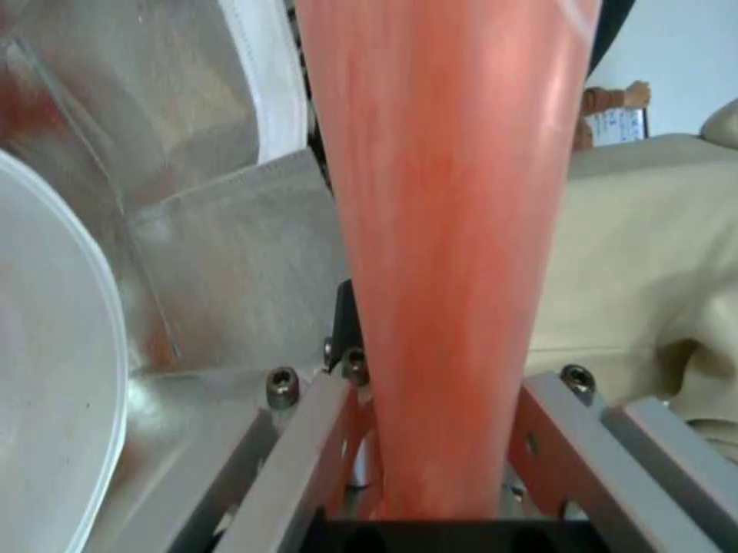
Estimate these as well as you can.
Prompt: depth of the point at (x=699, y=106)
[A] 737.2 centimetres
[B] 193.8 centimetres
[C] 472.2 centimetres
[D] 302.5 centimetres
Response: B

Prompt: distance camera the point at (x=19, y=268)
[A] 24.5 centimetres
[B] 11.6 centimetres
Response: A

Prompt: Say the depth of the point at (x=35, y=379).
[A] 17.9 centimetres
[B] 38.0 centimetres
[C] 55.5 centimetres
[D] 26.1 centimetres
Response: D

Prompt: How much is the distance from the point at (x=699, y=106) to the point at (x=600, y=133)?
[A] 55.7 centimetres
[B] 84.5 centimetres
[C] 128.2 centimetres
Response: A

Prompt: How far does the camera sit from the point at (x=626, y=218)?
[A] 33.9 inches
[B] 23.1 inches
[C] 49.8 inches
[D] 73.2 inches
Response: B

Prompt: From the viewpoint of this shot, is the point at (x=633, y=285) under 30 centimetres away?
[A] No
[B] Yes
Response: A

